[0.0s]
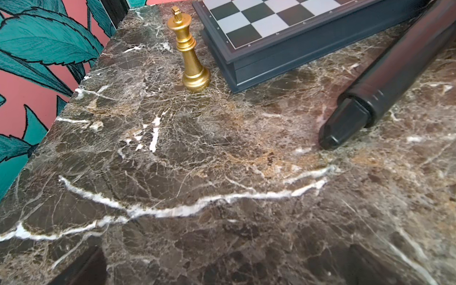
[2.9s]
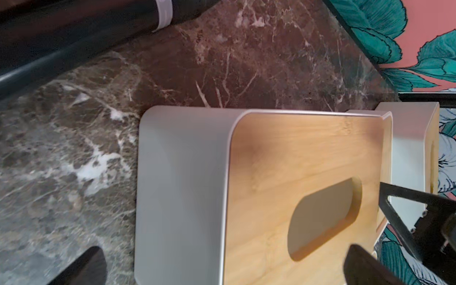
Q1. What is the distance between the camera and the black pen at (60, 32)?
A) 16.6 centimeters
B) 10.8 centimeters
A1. B) 10.8 centimeters

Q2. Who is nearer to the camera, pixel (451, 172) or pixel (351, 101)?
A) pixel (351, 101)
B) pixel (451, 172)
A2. A) pixel (351, 101)

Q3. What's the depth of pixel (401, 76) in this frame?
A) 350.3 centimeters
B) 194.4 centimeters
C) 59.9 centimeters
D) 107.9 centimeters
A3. C) 59.9 centimeters

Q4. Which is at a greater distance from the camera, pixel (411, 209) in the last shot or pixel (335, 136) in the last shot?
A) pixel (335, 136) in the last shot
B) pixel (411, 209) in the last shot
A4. B) pixel (411, 209) in the last shot

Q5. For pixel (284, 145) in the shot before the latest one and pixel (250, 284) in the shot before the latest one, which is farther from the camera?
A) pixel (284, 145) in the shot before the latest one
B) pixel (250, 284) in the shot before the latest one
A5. A) pixel (284, 145) in the shot before the latest one

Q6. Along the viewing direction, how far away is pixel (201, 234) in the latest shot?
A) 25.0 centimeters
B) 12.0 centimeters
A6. B) 12.0 centimeters

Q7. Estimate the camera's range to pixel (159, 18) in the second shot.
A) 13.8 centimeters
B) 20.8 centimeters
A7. A) 13.8 centimeters

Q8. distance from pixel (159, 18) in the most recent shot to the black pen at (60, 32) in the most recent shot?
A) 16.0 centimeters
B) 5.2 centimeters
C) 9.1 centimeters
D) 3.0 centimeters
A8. B) 5.2 centimeters

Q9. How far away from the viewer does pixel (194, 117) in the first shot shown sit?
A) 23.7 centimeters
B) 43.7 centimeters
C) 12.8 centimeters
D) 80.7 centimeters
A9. A) 23.7 centimeters

